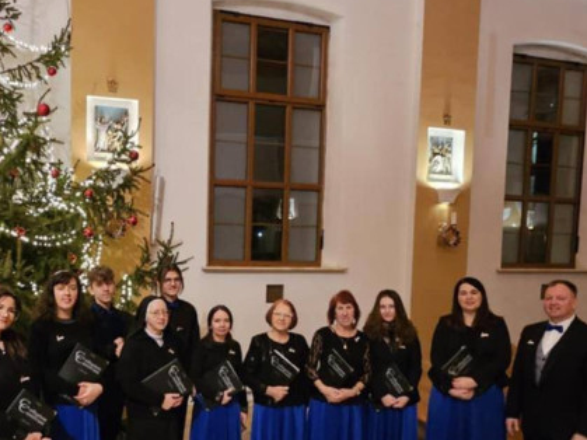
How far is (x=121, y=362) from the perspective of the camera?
3.53 meters

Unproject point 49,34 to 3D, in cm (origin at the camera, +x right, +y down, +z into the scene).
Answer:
(-227, -169, 604)

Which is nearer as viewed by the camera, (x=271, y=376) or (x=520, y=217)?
(x=271, y=376)

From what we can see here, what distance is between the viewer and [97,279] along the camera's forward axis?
417cm

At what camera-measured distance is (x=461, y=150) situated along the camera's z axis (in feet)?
25.7

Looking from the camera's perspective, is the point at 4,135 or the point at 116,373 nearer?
the point at 116,373

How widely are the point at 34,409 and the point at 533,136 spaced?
25.4 ft

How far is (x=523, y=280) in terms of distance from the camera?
841 cm

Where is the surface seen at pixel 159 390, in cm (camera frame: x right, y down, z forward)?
(-75, 95, 347)

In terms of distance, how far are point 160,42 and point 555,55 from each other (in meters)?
5.21

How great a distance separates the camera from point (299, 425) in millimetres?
3955

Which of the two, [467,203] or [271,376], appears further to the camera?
[467,203]

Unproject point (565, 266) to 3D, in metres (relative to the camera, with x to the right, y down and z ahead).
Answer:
(3.38, 0.65, 8.65)

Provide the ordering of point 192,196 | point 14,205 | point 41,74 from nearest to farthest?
point 14,205
point 41,74
point 192,196

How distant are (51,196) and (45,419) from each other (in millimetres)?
2203

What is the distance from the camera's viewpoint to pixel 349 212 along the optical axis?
742 centimetres

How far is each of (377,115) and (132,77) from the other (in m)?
2.81

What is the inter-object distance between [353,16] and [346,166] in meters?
1.62

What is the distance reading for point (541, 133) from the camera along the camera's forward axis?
9.02 meters

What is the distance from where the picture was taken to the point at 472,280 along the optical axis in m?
4.12

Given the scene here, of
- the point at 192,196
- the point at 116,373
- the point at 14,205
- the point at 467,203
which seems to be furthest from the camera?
the point at 467,203

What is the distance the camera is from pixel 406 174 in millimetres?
7712

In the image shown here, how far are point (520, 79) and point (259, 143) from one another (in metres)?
3.63
